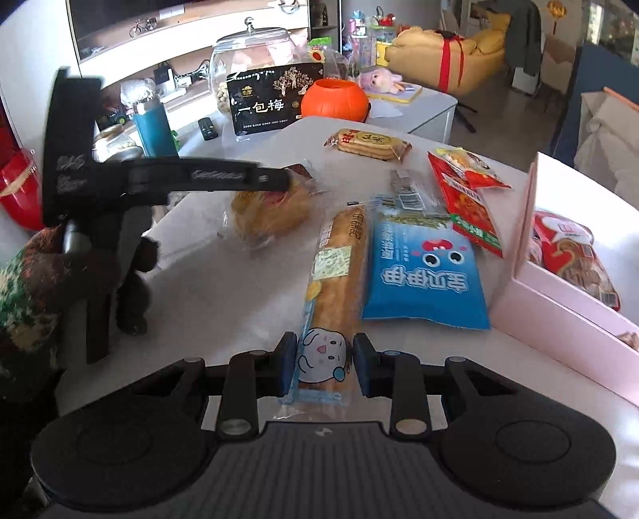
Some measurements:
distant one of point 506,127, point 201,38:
point 506,127
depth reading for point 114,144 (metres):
0.477
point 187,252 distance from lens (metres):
0.253
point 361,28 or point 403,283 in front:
point 403,283
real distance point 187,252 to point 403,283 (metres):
0.190
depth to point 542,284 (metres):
0.149
